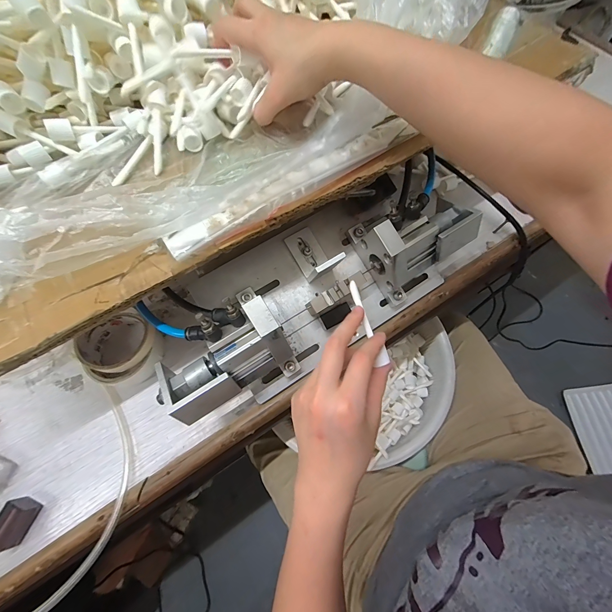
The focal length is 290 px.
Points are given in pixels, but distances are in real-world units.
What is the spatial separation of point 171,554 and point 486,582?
3.304ft

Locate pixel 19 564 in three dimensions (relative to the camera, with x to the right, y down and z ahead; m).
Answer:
(-0.289, 0.261, 0.296)

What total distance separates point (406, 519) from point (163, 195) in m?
0.439

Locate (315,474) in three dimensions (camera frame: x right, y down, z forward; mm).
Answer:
(7, 132, 230)

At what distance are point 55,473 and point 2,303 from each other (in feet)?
0.678

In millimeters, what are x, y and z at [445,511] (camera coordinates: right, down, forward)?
(157, 231, 330)

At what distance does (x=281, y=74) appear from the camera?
251 millimetres

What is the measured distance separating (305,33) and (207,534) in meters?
1.161

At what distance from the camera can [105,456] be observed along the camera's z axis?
33.7cm

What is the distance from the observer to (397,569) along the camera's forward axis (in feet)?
1.051

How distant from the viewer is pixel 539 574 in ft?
0.584

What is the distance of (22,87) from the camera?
0.268 metres

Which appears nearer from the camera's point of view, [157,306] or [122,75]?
[122,75]

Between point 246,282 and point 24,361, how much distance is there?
204mm

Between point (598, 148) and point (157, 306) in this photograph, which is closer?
point (598, 148)

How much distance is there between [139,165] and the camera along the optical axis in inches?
11.65

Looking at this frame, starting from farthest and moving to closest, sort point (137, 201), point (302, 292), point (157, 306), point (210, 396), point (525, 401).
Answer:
point (525, 401)
point (157, 306)
point (302, 292)
point (210, 396)
point (137, 201)

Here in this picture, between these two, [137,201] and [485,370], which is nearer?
[137,201]

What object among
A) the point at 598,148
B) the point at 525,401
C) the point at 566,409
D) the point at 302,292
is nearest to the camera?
the point at 598,148

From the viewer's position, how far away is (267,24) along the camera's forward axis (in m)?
0.252

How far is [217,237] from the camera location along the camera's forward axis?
250 millimetres

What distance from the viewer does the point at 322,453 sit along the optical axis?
0.221 meters

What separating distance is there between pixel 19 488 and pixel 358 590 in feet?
1.345
